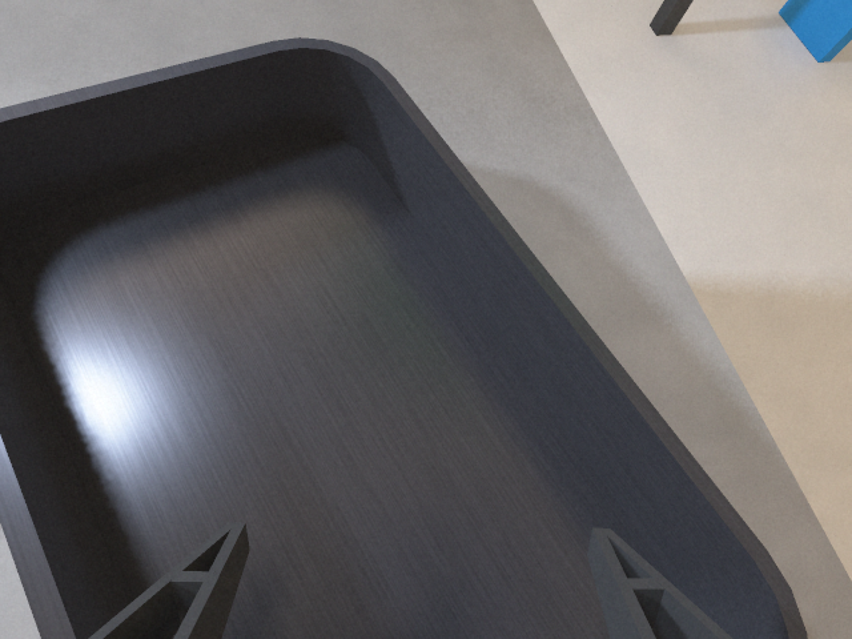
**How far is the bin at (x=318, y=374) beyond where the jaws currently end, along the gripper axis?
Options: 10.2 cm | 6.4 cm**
10.2 cm

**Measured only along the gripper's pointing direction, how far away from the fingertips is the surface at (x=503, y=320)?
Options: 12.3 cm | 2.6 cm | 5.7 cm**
12.3 cm

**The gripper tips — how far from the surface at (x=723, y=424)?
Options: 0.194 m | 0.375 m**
0.194 m

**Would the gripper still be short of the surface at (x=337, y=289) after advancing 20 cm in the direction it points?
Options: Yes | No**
No

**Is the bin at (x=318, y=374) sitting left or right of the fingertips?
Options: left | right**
left

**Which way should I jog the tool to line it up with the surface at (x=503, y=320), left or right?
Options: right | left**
right

